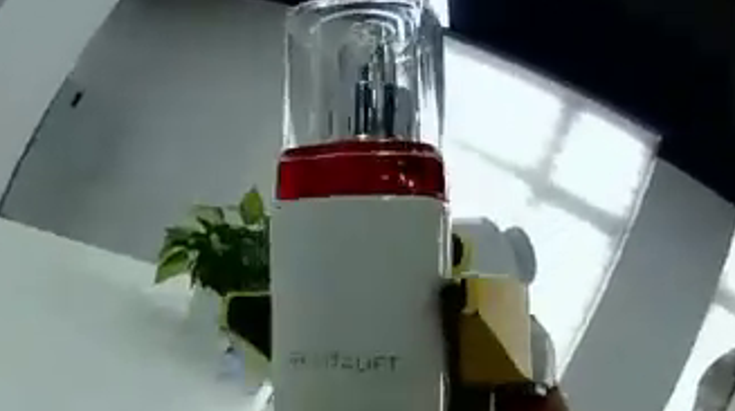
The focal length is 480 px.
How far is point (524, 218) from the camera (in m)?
2.484
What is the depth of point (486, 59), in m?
2.661
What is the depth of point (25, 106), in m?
2.152
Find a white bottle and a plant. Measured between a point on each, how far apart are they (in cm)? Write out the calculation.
White bottle: pixel (363, 218), depth ≈ 9.5 cm
Plant: pixel (223, 252), depth ≈ 106.0 cm
Offset across the image ≈ 30.8 cm
Depth offset = 106.0 − 9.5 = 96.5 cm
Total distance = √(offset across the image² + depth offset²) = √(30.8² + 96.5²) = 101.3 cm
